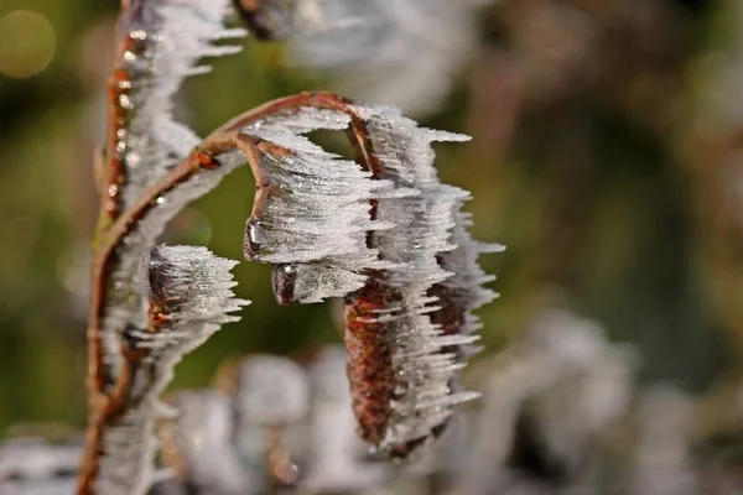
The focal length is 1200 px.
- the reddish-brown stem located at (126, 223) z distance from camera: 156 mm
